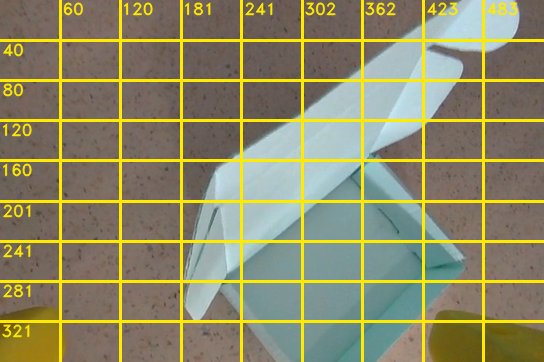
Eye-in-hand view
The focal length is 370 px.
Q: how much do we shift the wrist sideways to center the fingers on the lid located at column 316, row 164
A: right by 3.8 cm
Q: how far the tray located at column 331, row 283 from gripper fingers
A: 21.0 cm
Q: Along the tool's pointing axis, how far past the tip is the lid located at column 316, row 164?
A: 12.0 cm
